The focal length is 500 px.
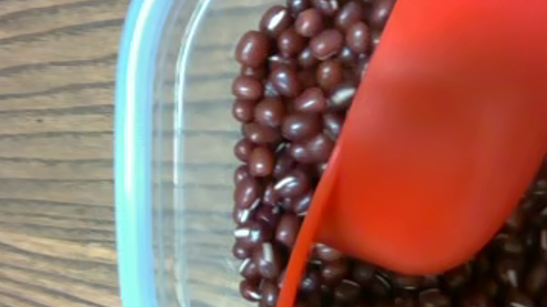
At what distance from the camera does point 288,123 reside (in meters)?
0.114

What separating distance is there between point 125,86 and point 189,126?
8.0 cm

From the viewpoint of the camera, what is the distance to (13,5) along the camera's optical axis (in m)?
0.190

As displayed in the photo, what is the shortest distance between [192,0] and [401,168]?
49 millimetres

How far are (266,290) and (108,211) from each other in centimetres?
9.0

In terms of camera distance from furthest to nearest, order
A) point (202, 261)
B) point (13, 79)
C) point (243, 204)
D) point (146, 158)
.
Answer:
1. point (13, 79)
2. point (202, 261)
3. point (243, 204)
4. point (146, 158)

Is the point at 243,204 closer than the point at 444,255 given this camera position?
No

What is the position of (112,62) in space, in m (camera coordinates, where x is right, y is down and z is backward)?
(-0.057, -0.032, -0.177)

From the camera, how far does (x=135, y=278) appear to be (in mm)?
92

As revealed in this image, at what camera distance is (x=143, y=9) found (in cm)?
8.6

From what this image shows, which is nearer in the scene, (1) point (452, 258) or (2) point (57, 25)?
(1) point (452, 258)

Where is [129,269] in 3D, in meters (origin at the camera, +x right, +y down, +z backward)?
(-0.027, 0.022, -0.092)

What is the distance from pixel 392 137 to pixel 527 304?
49 mm

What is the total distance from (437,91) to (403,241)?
0.095 feet

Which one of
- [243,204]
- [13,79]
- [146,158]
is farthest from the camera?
[13,79]

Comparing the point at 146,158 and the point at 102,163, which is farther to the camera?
the point at 102,163

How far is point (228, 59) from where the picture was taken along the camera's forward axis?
162 millimetres

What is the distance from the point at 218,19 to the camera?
0.162 metres

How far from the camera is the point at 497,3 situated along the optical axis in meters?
0.094

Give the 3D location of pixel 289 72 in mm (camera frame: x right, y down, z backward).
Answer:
(4, -18, -116)

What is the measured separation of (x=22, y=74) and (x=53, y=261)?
0.073 m

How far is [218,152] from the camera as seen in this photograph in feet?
0.543

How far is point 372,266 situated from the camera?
114 millimetres
